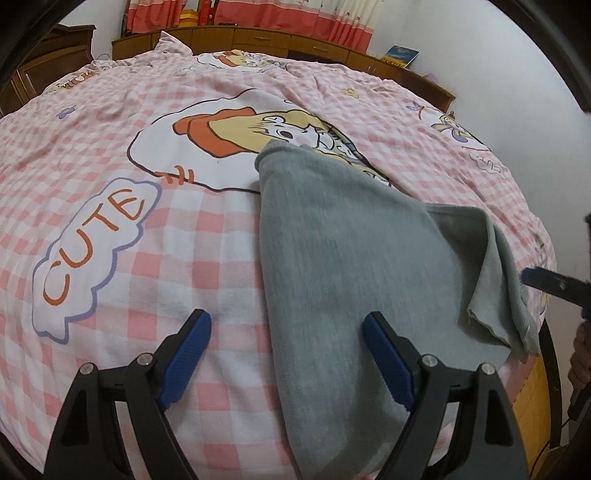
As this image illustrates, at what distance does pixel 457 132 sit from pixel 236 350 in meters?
0.767

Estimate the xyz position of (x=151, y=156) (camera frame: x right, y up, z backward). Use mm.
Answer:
(-128, 91, -173)

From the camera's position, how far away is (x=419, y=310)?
124mm

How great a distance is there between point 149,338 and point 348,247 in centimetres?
11.6

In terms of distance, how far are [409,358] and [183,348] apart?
0.089m

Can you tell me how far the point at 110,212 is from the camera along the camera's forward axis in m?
0.118

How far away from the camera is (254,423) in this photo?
8.8 cm

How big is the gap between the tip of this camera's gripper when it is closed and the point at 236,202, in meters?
0.075

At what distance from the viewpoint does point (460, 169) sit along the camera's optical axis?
0.360m

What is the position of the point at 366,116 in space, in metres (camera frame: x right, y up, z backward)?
(0.163, 0.277, -0.378)

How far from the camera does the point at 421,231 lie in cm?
15.6

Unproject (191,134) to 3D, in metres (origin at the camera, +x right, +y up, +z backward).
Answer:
(-0.100, 0.123, -0.199)

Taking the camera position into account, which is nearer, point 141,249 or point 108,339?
point 108,339

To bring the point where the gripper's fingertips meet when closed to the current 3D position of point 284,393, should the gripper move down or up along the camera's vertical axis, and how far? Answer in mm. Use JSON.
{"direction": "down", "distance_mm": 28}

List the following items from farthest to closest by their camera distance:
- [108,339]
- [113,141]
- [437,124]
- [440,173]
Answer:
1. [437,124]
2. [440,173]
3. [113,141]
4. [108,339]

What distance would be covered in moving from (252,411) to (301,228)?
97mm

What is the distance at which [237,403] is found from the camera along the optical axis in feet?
0.298

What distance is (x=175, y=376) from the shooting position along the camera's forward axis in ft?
0.219

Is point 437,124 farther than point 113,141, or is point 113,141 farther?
point 437,124

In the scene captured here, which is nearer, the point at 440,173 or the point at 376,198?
the point at 376,198

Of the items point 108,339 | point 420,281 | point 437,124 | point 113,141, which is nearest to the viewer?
point 108,339

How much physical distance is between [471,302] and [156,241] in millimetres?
224

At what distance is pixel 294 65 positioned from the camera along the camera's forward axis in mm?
502

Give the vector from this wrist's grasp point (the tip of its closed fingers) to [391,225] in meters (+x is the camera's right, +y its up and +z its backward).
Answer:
(0.072, 0.053, -0.013)

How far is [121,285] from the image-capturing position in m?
0.098

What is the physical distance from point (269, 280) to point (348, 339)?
48 millimetres

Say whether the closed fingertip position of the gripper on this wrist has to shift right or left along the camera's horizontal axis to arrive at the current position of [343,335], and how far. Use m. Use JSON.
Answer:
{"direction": "right", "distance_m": 0.028}
